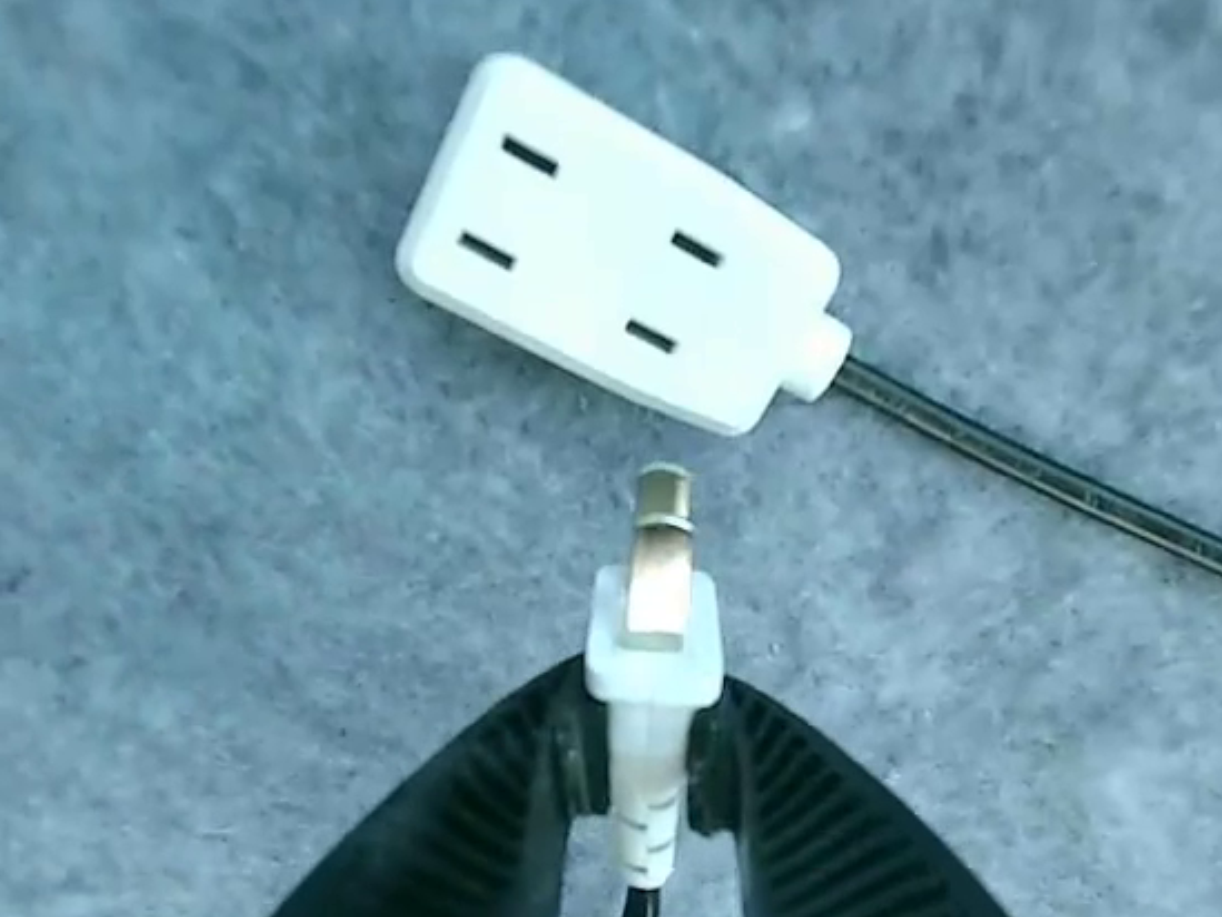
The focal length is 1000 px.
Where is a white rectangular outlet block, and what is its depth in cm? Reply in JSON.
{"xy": [615, 248], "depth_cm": 11.8}
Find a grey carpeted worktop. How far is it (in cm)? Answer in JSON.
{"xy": [212, 648], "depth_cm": 15.8}
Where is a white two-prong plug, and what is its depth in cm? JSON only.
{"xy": [651, 648], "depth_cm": 11.4}
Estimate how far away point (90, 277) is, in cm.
13.8
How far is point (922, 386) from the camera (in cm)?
14.5
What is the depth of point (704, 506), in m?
0.151
